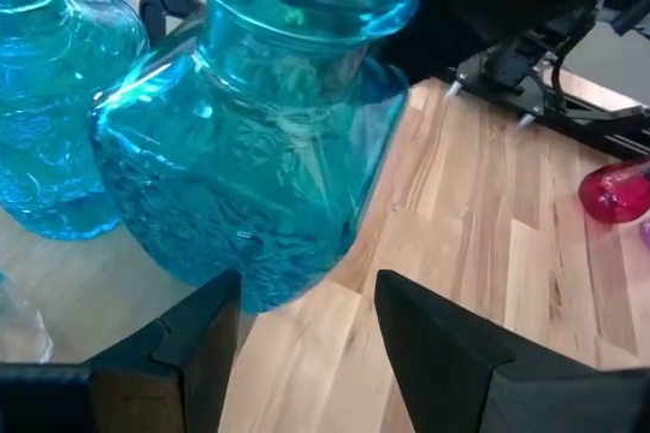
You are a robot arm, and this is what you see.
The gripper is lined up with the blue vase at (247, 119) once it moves 0.7 in left and 1.8 in up.
